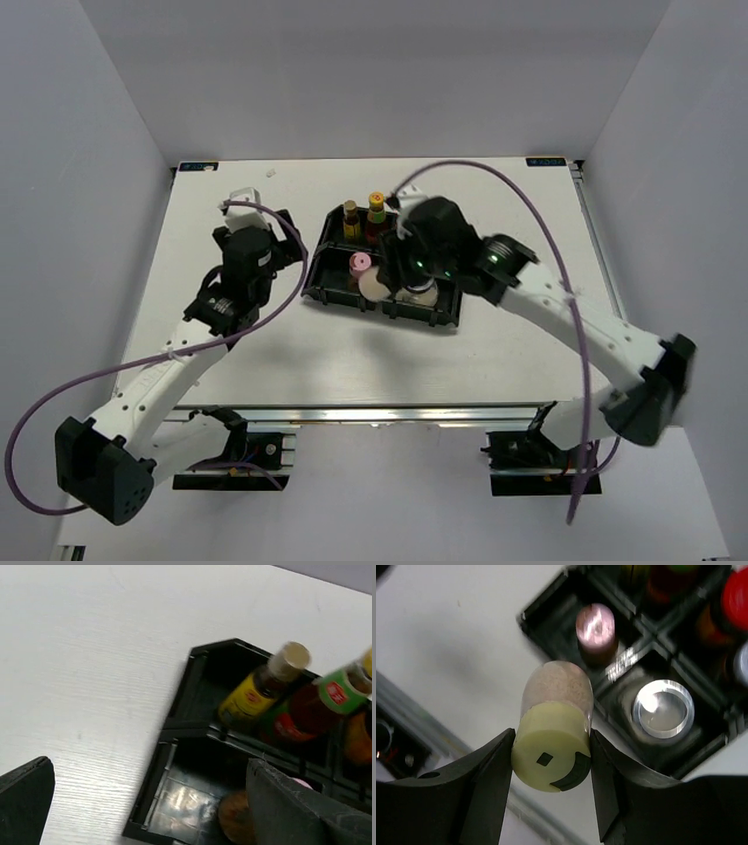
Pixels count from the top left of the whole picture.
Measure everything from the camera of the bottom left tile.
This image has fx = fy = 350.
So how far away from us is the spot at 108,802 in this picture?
Roughly 36.1 centimeters from the viewpoint.
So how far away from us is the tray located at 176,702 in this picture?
Roughly 40.0 centimeters from the viewpoint.
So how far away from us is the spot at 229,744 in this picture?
Roughly 34.3 centimeters from the viewpoint.
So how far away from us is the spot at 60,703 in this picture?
Roughly 39.2 centimeters from the viewpoint.
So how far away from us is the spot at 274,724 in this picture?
Roughly 39.7 centimeters from the viewpoint.
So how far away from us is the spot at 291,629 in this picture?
Roughly 54.9 centimeters from the viewpoint.
